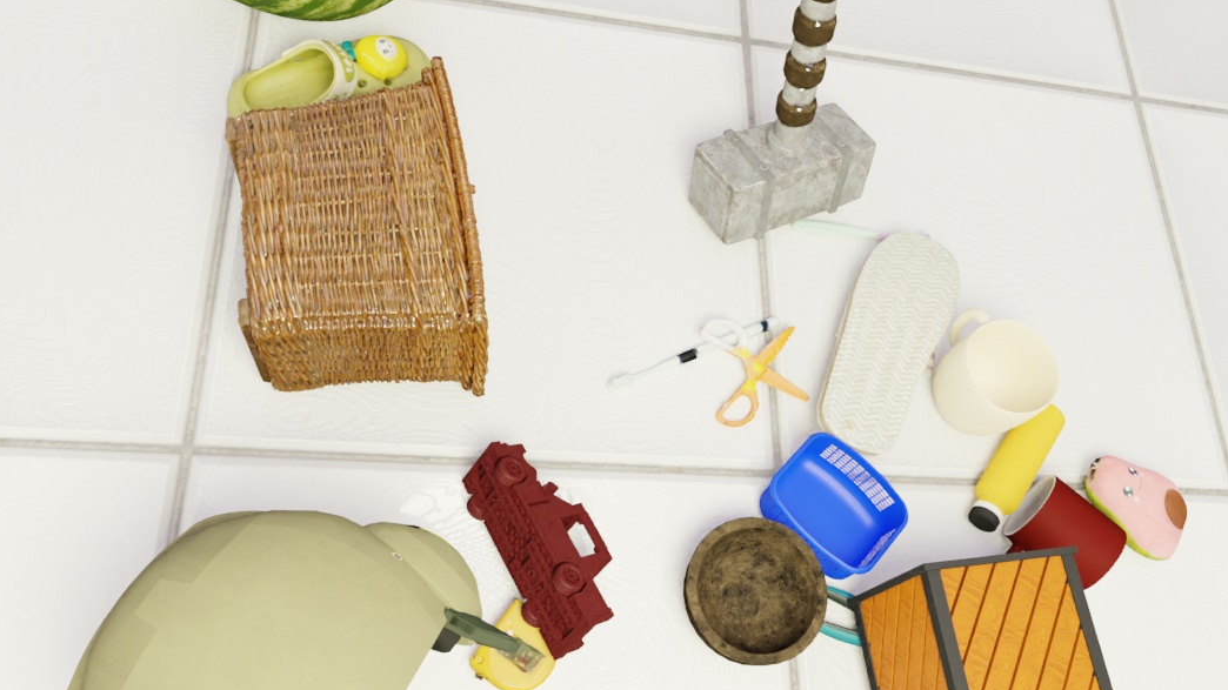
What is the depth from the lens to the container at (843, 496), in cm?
95.5
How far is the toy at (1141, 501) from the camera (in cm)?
104.6
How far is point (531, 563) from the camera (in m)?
0.835
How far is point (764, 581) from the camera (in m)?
0.877
